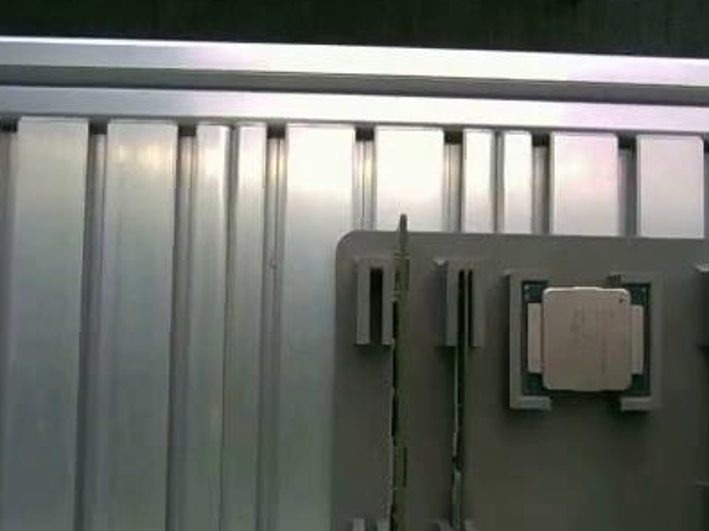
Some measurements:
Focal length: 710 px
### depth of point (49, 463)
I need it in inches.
11.9 inches

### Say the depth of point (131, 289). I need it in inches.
12.3 inches

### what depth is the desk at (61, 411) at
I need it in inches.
12.0 inches

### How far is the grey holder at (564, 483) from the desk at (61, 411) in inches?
8.6 inches

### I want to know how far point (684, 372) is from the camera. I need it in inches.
11.9 inches

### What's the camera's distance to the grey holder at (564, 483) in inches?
11.7 inches

